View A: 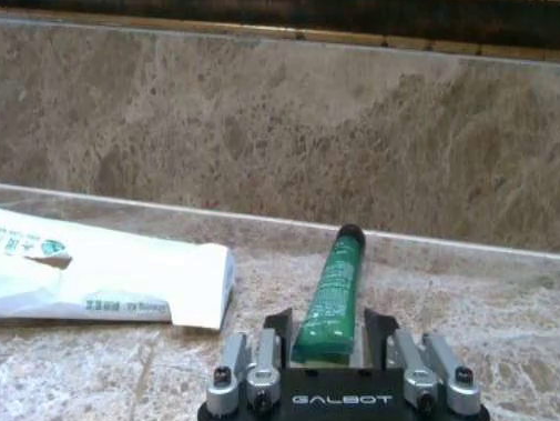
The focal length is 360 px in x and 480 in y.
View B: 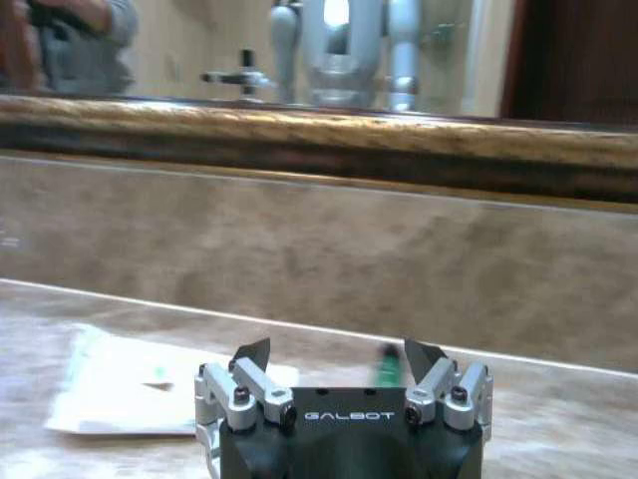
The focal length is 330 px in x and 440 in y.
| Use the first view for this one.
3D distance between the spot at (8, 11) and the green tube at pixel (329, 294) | 34.6 cm |
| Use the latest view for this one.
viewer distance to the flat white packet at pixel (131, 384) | 23.8 cm |
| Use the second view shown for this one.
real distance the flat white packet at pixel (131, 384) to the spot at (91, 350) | 3.9 cm |
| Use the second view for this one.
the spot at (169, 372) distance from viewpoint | 24.8 cm |
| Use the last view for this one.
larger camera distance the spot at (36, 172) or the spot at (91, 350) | the spot at (36, 172) |
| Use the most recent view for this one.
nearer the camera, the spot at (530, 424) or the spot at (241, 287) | the spot at (530, 424) |
